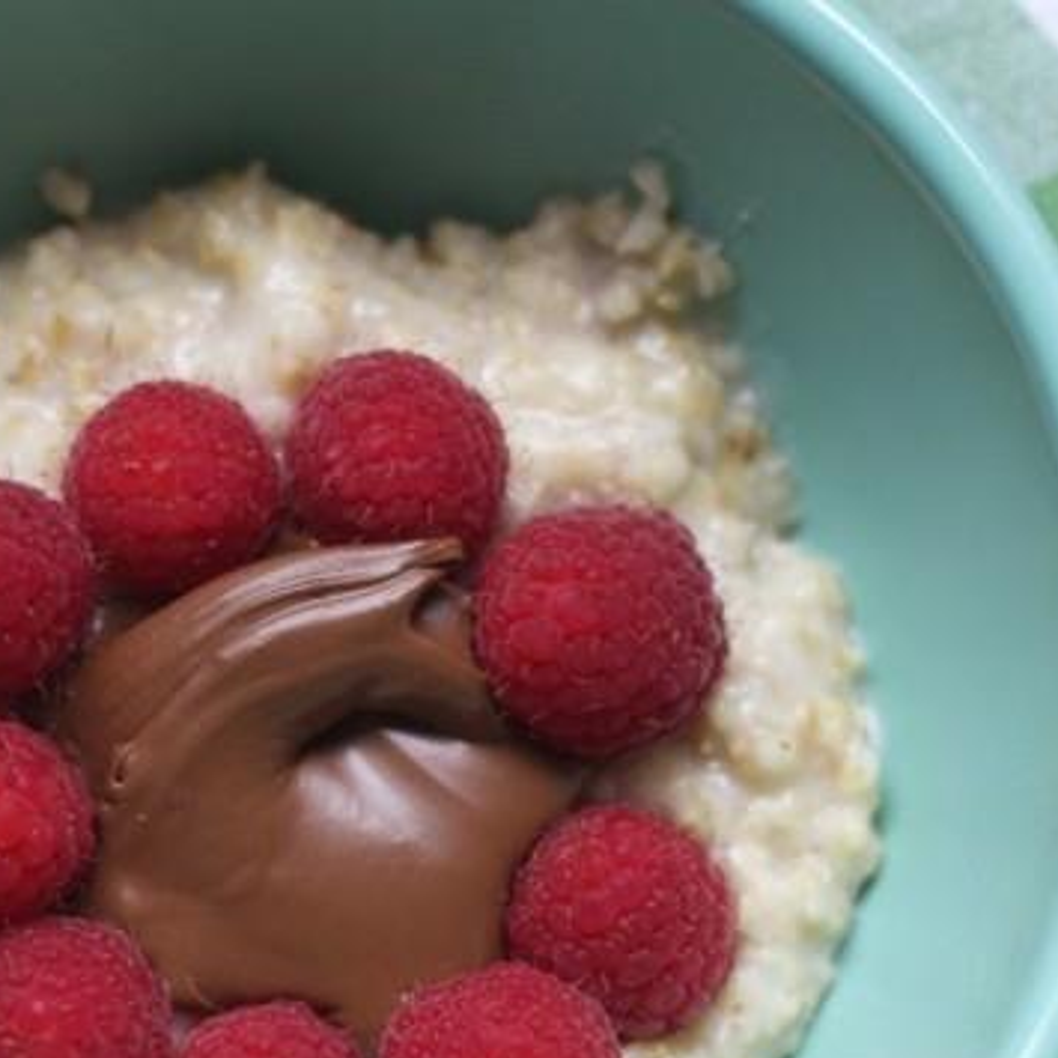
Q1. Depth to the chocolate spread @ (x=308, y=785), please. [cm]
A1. 36.4 cm

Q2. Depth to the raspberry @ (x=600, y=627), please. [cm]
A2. 35.3 cm

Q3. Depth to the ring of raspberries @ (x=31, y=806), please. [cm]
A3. 35.2 cm

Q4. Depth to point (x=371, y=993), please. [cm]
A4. 36.1 cm

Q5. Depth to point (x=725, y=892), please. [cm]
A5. 36.5 cm

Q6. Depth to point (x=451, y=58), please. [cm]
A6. 37.7 cm

